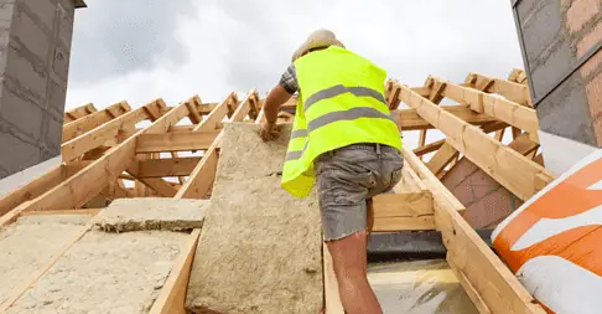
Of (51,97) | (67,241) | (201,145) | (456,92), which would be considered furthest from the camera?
(456,92)

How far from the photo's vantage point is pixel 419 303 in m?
2.04

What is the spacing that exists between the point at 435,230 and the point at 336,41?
1.28m

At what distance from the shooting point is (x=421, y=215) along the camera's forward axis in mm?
2595

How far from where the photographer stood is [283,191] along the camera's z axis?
2.28m

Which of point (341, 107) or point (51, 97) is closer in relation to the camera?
point (341, 107)

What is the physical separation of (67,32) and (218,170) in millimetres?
2645

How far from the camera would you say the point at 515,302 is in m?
1.63

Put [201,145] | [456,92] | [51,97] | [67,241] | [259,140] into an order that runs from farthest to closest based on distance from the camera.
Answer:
[456,92], [201,145], [51,97], [259,140], [67,241]

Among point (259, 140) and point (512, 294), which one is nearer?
point (512, 294)

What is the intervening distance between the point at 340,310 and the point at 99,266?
108 cm

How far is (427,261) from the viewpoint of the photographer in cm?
241

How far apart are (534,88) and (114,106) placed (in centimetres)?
592

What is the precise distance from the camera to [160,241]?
194 centimetres

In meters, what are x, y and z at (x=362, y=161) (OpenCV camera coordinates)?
(0.25, 0.02, 1.72)

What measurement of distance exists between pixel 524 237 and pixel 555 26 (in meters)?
1.43

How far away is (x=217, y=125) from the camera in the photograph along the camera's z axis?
5702mm

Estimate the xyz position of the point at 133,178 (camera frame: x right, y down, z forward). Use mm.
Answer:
(-2086, 260, 4796)

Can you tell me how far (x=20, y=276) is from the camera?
5.82 feet

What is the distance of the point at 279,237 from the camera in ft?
6.61

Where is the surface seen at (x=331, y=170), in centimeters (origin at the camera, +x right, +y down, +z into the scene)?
(12, 6, 172)

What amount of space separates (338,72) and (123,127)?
4.46 metres

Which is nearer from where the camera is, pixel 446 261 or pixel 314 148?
pixel 314 148
